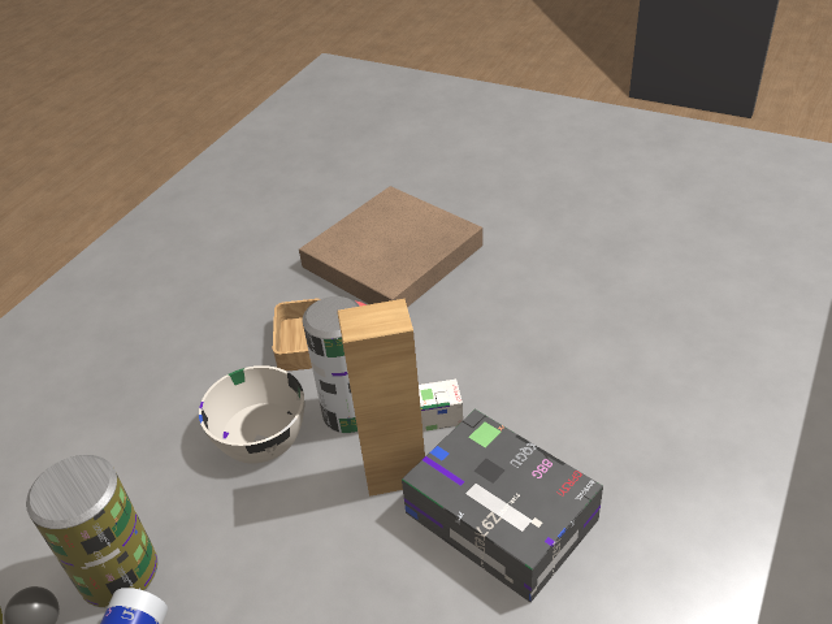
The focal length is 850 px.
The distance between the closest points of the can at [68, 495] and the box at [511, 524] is 0.21 m.
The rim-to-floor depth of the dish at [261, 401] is 0.04 m.
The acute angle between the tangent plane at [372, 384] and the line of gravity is 0°.
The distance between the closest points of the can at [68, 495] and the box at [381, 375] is 0.19 m.
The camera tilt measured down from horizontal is 42°.
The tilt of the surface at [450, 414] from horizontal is 90°.
